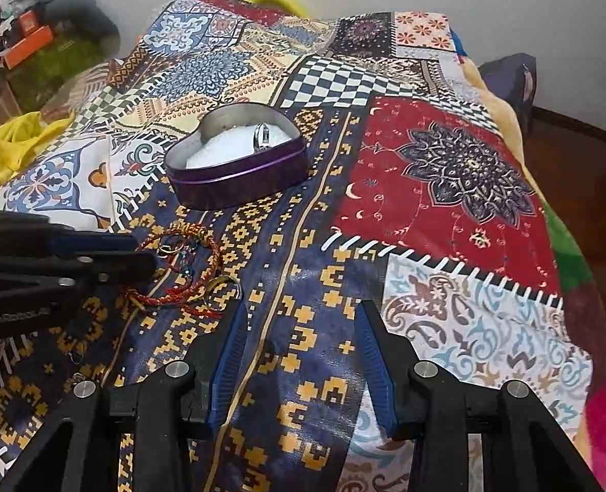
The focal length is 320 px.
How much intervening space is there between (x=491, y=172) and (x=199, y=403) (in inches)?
9.56

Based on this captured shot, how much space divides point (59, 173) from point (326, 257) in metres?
0.239

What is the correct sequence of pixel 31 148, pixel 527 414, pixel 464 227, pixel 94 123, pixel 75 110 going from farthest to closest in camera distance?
pixel 75 110 > pixel 31 148 > pixel 94 123 > pixel 464 227 > pixel 527 414

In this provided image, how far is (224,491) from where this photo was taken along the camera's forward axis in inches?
3.96

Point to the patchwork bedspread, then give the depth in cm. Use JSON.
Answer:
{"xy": [435, 179], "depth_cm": 20.2}

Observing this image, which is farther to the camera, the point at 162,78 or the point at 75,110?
the point at 75,110

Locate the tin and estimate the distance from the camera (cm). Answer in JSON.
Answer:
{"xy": [234, 185], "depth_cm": 19.7}

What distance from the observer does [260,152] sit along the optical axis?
0.192 m

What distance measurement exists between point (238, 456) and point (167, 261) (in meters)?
0.122

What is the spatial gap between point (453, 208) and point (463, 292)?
0.216 feet

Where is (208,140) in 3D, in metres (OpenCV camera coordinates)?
(-0.077, -0.086, 0.241)

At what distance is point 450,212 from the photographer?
0.607 feet

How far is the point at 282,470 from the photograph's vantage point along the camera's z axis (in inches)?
4.13

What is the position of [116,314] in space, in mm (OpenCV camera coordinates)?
(-106, 40, 155)

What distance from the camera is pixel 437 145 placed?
229 mm

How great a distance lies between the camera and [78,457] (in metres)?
0.042

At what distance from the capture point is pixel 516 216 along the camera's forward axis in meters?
0.185

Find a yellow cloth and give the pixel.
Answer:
(0, 159)

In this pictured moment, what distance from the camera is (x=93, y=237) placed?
16.1 centimetres

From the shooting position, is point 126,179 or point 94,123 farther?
point 94,123
